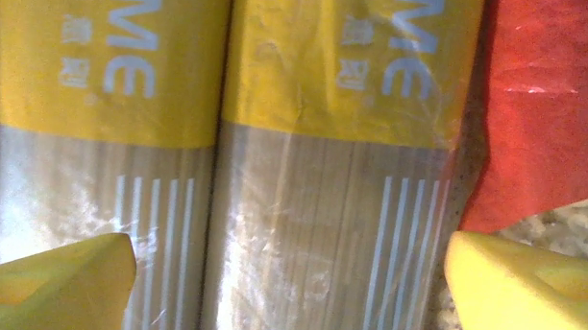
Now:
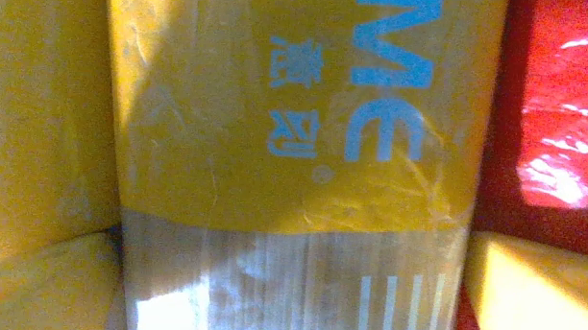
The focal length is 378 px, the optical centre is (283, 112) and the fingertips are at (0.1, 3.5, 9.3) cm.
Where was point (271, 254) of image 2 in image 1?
[329, 154]
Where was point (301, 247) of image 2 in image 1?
[349, 151]
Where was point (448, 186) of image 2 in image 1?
[443, 120]
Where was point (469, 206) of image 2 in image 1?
[456, 136]
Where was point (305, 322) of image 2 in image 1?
[346, 206]
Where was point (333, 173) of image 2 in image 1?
[374, 101]
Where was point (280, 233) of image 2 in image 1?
[336, 139]
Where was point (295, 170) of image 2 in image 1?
[351, 97]
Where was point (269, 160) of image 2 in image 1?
[335, 89]
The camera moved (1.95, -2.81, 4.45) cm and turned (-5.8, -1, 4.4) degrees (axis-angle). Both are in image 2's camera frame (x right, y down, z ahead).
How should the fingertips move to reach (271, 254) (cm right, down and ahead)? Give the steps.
In image 1: (329, 154)
Lens distortion: small
Without the rotation = (329, 154) rotated by (5.8, 1, -4.4) degrees = (337, 112)
Shift in y = 112 - 254 = -142 px
Pixels from centre = 112 - 112 = 0 px
Depth = (focal length × move down - pixels from centre × move ahead) / shift = (378 × (-2.81) - 0 × 4.45) / (-142) = (-1062.18 - 0) / (-142) = -1062.18 / (-142) = 7.5 cm
Right of the camera = (x - centre x) × depth / focal length = (271 - 283) × 7.5 / 378 = -0.2 cm
Down from the camera = (y - centre y) × depth / focal length = (254 - 112) × 7.5 / 378 = 2.8 cm
Offset = (right, down, depth) - fingertips = (-0.2, 2.8, 7.5) - (0.1, 3.5, 9.3) = (-0.3, -0.7, -1.8) cm
Between the fingers? maybe
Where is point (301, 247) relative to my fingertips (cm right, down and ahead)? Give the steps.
In image 1: (349, 151)
Lens distortion: small
Without the rotation = (349, 151) rotated by (5.8, 1, -4.4) degrees = (357, 107)
Shift in y = 107 - 247 = -140 px
Pixels from centre = 107 - 112 = -5 px
Depth = (focal length × move down - pixels from centre × move ahead) / shift = (378 × (-2.81) - (-5) × 4.45) / (-140) = (-1062.18 - (-22.25)) / (-140) = -1039.93 / (-140) = 7.4 cm
Right of the camera = (x - centre x) × depth / focal length = (301 - 283) × 7.4 / 378 = 0.4 cm
Down from the camera = (y - centre y) × depth / focal length = (247 - 112) × 7.4 / 378 = 2.6 cm
Offset = (right, down, depth) - fingertips = (0.4, 2.6, 7.4) - (0.1, 3.5, 9.3) = (0.3, -0.9, -1.9) cm
Between the fingers? maybe
